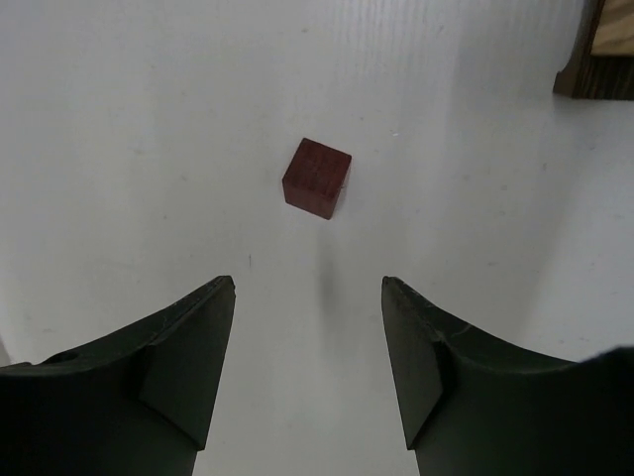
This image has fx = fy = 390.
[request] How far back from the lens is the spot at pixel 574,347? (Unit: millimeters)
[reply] 222
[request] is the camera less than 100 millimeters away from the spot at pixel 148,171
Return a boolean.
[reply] false
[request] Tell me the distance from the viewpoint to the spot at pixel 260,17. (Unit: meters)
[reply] 0.193
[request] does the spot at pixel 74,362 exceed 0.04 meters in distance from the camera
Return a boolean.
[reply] true
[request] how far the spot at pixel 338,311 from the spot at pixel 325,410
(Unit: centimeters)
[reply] 9.2
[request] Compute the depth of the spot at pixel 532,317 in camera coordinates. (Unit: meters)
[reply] 0.221
